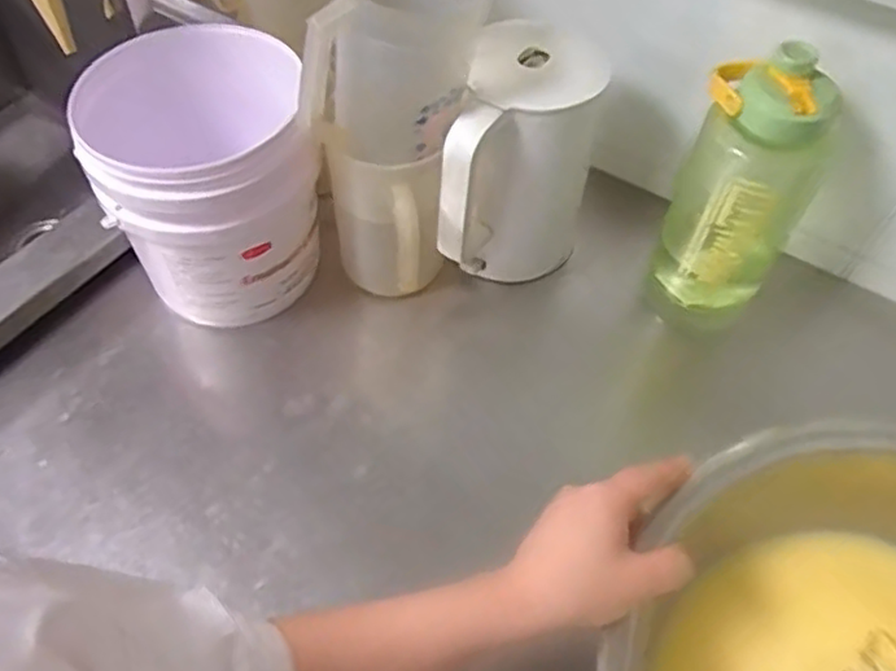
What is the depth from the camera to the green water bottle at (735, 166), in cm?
70.9
